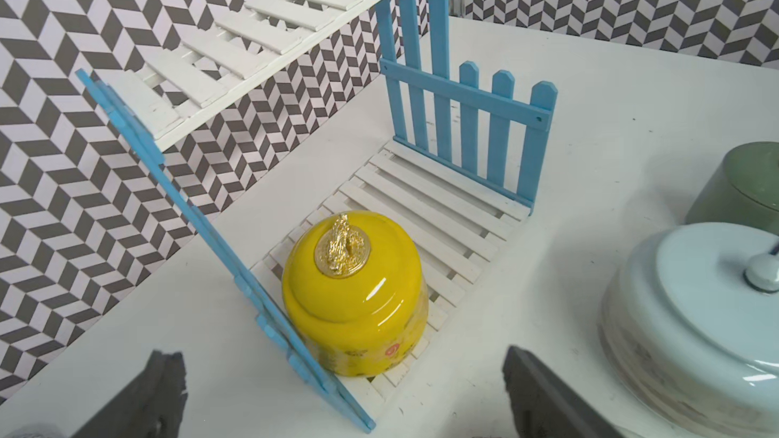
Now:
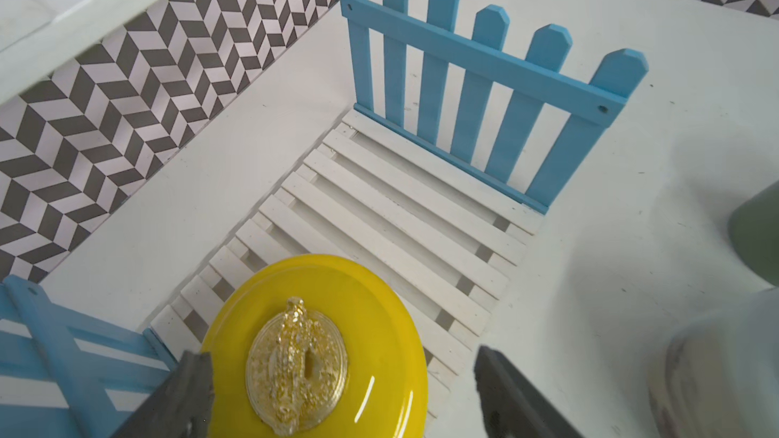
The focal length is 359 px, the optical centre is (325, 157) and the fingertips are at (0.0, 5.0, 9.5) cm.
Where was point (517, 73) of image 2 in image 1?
[488, 102]
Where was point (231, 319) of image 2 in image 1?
[306, 237]
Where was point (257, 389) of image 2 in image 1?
[320, 258]
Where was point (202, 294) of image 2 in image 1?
[283, 254]
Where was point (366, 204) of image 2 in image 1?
[398, 200]
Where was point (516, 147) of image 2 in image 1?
[502, 158]
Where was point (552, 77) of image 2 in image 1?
[508, 102]
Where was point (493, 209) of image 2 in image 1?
[491, 203]
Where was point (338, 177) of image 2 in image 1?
[379, 184]
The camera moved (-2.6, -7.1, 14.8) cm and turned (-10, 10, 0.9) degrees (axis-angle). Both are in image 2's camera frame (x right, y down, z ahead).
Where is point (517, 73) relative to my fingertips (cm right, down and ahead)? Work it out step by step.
In image 1: (488, 102)
Lens distortion: small
With the camera's turn undone = (488, 102) rotated by (10, -10, -0.9) degrees = (421, 39)
Parallax in x = 421 - 517 = -96 px
Pixels from centre = 421 - 325 = 96 px
Depth = (focal length · move right - pixels from centre · move ahead) / parallax = (359 · (-2.6) - 96 · 14.8) / (-96) = (-933.4 - 1420.8) / (-96) = -2354.2 / (-96) = 24.5 cm
Right of the camera ≈ 13.0 cm
Down from the camera ≈ -5.4 cm
From the fingertips = (right, down, depth) - fingertips = (13.0, -5.4, 24.5) - (0.0, 5.0, 9.5) = (13.0, -10.4, 15.0) cm
Is that point where the fingertips would close? no
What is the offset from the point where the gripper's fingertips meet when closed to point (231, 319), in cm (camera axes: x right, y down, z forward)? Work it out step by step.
In image 1: (306, 237)
Lens distortion: small
With the camera's turn undone = (306, 237) rotated by (10, -10, -0.9) degrees = (244, 175)
Parallax in y = 175 - 319 = -144 px
Pixels from centre = 175 - 157 = 18 px
Depth = (focal length · move down - pixels from centre · move ahead) / parallax = (359 · (-7.1) - 18 · 14.8) / (-144) = (-2548.9 - 266.4) / (-144) = -2815.3 / (-144) = 19.6 cm
Right of the camera ≈ -5.2 cm
Down from the camera ≈ 8.3 cm
From the fingertips = (right, down, depth) - fingertips = (-5.2, 8.3, 19.6) - (0.0, 5.0, 9.5) = (-5.2, 3.3, 10.1) cm
Is that point where the fingertips would close? no
